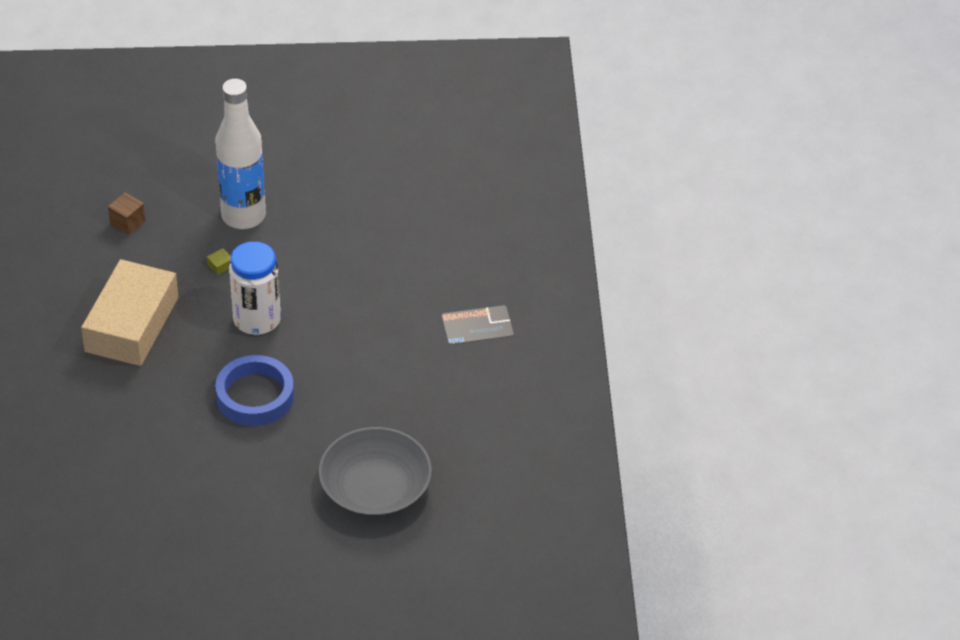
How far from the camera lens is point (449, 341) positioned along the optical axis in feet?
11.327

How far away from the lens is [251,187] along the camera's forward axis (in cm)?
353.4

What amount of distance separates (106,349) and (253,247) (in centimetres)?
23.1

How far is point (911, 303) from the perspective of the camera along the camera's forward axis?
15.237 feet

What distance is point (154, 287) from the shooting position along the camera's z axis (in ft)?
11.302

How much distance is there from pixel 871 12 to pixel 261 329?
2.102 metres

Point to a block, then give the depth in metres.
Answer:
(126, 213), 3.555 metres

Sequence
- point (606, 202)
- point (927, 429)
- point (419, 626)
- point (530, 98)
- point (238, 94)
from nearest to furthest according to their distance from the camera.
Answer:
point (419, 626)
point (238, 94)
point (530, 98)
point (927, 429)
point (606, 202)

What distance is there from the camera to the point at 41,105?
3.744 meters

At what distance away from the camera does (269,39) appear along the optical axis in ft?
16.683

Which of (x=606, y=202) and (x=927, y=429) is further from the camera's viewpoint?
(x=606, y=202)

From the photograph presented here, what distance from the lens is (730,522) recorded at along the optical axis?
431.0 centimetres

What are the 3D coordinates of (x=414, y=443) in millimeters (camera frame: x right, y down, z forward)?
(-81, 153, 3298)

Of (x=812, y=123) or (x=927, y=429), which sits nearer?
(x=927, y=429)

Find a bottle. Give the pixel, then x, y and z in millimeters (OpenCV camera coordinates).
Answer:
(239, 161), at (-316, -208, 3493)

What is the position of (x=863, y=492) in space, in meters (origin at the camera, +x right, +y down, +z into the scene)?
(0.627, 0.282, 4.356)

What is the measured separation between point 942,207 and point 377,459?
5.960 feet

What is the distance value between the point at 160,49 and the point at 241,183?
396 mm

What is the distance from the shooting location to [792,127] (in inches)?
194.56
